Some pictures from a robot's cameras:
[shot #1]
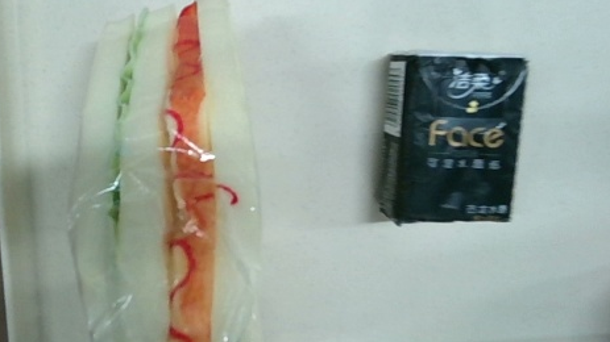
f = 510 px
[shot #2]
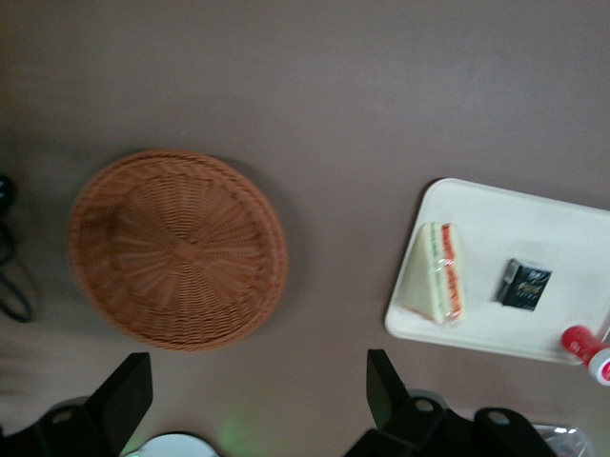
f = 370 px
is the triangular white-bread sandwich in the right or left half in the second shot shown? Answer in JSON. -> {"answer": "right"}
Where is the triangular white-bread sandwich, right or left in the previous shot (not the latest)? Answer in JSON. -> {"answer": "left"}
